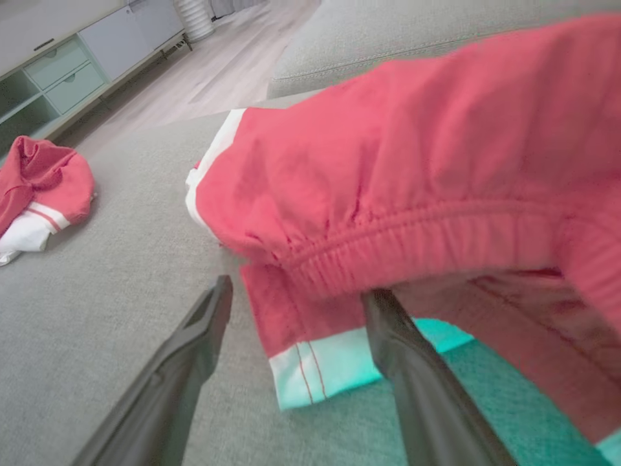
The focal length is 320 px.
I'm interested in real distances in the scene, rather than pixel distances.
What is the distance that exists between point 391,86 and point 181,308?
15.3cm

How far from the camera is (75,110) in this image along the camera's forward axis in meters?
1.93

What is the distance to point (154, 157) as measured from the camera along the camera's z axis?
358mm

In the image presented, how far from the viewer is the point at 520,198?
8.1 centimetres

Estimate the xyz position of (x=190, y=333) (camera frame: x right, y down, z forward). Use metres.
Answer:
(-0.032, 0.027, 0.081)

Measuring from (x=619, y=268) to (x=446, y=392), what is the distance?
4.6cm

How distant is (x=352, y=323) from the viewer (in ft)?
0.41

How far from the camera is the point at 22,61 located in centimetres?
165.5

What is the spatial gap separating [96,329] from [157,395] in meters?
0.17

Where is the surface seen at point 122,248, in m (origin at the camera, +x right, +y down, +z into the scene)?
(-0.148, 0.012, 0.240)

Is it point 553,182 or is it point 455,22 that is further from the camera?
point 455,22

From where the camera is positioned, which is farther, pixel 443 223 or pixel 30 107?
pixel 30 107

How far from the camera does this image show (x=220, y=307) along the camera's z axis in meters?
0.09

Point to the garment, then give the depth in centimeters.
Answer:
[427,162], 8.4 centimeters

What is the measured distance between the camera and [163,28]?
8.469 feet

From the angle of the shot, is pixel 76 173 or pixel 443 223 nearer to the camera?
pixel 443 223

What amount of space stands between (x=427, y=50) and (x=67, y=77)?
2287 millimetres

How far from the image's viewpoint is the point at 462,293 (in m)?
0.10
